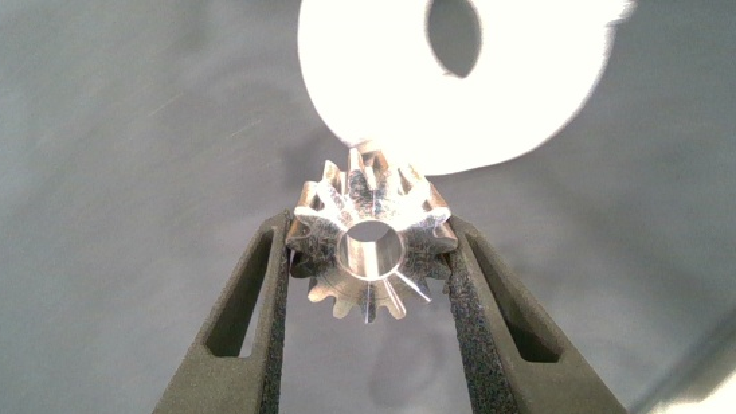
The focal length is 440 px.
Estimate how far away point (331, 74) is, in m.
0.22
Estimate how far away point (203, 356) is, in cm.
7.5
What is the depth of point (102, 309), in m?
0.25
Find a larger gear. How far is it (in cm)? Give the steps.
Position in the image: (365, 268)
Endpoints: (334, 313), (408, 165)
Size in the image = sqrt((408 - 334)**2 + (313 - 165)**2) = 165 px
Real size ~ 4.3 cm
Distance = focal length * real size / size in the image = 440 * 4.3 / 165 = 11.5 cm
